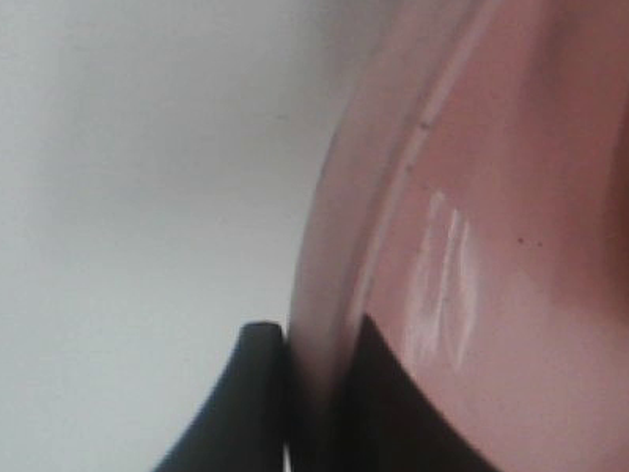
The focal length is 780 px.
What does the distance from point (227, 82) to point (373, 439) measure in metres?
0.120

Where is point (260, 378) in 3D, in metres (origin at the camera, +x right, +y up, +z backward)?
(-0.007, -0.018, -0.100)

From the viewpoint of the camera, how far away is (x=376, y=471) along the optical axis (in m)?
0.083

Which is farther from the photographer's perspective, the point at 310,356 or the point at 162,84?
the point at 162,84

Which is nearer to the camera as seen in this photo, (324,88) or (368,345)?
(368,345)

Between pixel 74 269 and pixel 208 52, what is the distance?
0.064m

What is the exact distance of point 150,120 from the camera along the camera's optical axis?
0.615 ft

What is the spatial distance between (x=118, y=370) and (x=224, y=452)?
13.6 cm

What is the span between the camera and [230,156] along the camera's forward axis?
0.196 metres

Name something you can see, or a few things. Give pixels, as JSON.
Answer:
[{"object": "round pink plate", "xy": [527, 232]}]

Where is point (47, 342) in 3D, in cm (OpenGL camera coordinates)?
(-6.8, -2.7, -20.3)

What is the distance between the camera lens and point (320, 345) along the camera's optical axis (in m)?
0.098

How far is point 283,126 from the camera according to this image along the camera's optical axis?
0.197m

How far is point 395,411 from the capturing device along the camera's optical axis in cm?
9.3

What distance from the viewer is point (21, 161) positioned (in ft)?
0.601

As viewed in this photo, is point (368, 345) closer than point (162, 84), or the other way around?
point (368, 345)

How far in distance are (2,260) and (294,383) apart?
114 mm

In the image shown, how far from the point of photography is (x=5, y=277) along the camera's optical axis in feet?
0.635
